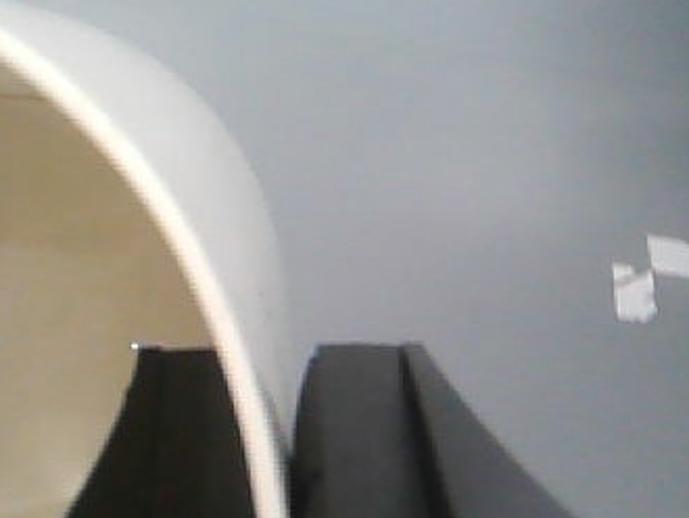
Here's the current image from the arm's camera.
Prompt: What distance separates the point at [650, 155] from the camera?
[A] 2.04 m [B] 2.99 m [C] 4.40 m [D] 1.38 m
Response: [D]

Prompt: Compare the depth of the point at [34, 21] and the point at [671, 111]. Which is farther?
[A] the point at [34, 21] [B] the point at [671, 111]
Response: [B]

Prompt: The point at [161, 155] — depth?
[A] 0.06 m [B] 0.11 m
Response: [B]

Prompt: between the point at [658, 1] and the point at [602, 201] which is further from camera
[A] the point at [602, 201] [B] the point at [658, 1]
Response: [B]

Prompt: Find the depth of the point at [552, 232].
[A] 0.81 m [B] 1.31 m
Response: [B]

